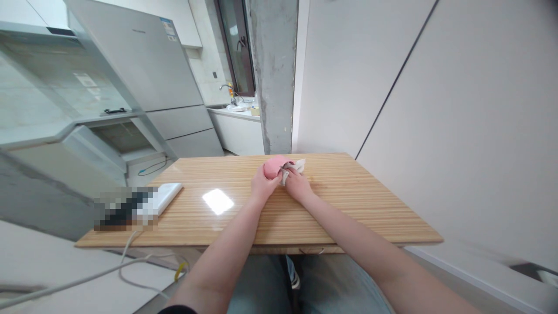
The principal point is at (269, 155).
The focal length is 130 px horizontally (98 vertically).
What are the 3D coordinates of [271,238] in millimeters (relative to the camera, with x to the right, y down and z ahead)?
(4, 260, 316)

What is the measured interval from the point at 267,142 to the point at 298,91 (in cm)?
48.7

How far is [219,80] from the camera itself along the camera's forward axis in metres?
1.974

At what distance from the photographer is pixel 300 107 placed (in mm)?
719

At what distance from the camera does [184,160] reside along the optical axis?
0.669 meters

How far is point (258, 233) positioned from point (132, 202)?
42.9 cm

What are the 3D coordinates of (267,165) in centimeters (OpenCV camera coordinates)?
(-0.9, 3.9, 40.2)

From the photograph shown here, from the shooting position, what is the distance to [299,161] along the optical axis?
451mm

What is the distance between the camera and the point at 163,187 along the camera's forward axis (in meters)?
0.484

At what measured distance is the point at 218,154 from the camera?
6.002ft

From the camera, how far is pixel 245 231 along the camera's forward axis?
292 mm

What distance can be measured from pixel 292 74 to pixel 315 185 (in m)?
0.619

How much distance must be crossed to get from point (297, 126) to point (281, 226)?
26.83 inches

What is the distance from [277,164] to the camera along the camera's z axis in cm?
39.3

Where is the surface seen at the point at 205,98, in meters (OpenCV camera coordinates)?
(-1.155, -1.350, 2.417)

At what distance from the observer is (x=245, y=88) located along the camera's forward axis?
1892mm

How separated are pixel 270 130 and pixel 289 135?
169 mm

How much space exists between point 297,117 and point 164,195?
0.765m
